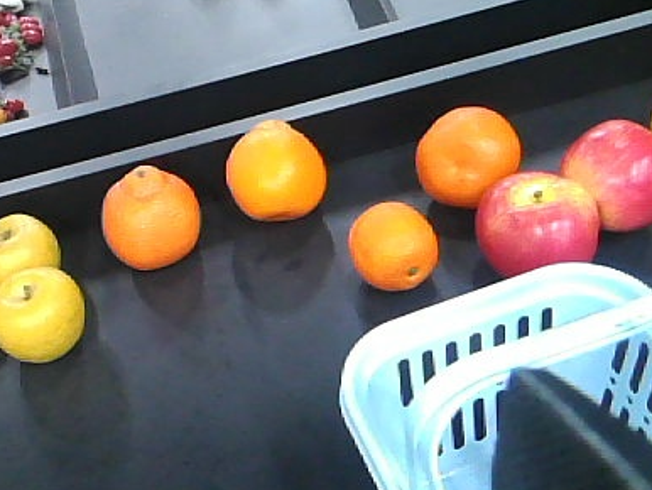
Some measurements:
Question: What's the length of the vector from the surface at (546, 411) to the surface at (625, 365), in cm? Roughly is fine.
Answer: 44

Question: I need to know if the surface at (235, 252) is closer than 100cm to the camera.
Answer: Yep

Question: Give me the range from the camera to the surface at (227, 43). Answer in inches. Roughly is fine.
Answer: 42

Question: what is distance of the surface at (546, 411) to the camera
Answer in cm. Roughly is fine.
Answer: 10

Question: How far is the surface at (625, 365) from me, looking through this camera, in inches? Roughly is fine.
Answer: 20

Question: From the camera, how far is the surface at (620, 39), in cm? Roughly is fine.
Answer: 86

